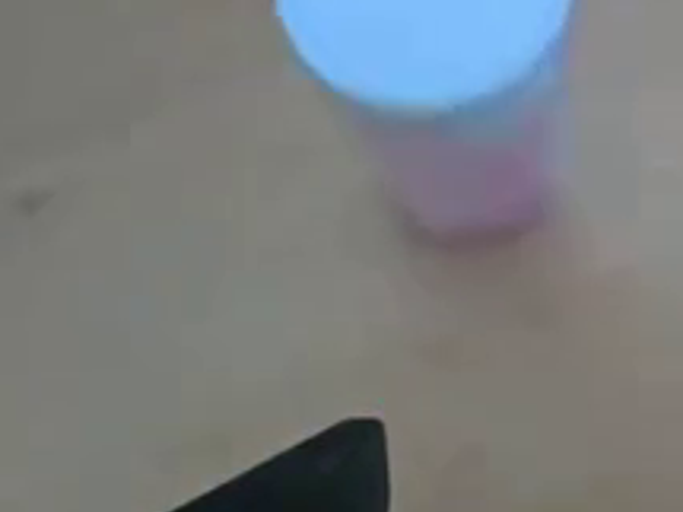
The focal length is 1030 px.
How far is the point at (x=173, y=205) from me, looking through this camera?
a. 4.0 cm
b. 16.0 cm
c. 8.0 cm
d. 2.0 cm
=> b
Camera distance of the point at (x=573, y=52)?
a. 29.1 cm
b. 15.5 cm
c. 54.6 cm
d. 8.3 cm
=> b
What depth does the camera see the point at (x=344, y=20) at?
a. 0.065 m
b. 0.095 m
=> b
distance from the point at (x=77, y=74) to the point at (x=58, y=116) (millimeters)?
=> 7 mm
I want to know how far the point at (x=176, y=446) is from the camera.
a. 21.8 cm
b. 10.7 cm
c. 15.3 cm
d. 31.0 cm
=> c
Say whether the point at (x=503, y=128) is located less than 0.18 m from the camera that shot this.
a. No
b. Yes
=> b
